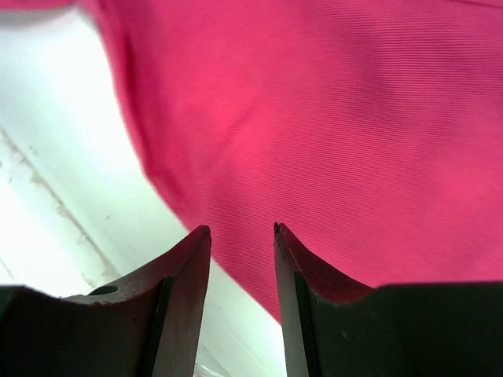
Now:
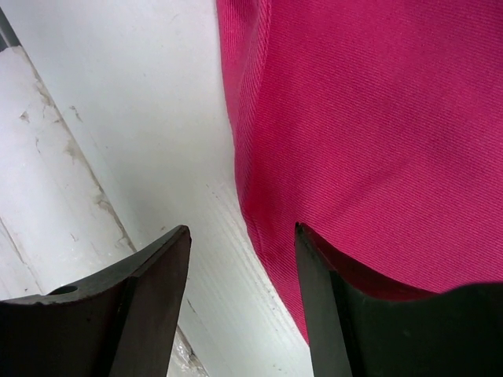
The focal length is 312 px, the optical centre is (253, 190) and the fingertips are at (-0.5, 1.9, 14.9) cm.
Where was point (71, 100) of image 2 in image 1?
[29, 140]
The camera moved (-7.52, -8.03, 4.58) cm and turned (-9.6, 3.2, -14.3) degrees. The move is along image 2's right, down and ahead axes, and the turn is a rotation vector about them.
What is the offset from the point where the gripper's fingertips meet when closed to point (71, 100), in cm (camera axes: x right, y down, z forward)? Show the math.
Same point in image 1: (29, 140)
Lens distortion: small
With the camera's turn undone = (29, 140) rotated by (9.6, -3.2, 14.3) degrees = (16, 18)
Shift in y = 18 − 100 = -82 px
Pixels from centre = 18 − 190 = -172 px
Depth = (focal length × move down − pixels from centre × move ahead) / shift = (312 × (-8.03) − (-172) × 4.58) / (-82) = (-2505.36 − (-787.76)) / (-82) = -1717.6 / (-82) = 20.9 cm
Right of the camera ≈ -12.3 cm
Down from the camera ≈ -6.2 cm
Offset = (right, down, depth) − fingertips = (-12.3, -6.2, 20.9) − (-0.5, 1.9, 14.9) = (-11.8, -8.1, 6.0) cm
Would closing now pinch that exact spot? no
